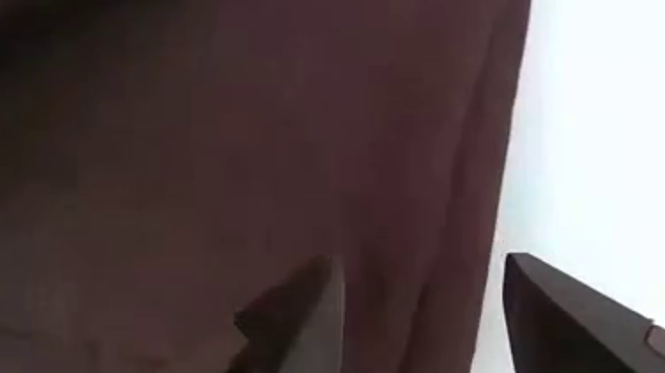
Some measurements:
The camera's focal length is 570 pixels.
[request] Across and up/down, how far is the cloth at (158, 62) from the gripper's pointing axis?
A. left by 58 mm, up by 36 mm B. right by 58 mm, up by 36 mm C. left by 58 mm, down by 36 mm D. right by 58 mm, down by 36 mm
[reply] A.
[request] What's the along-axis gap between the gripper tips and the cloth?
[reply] 29 mm
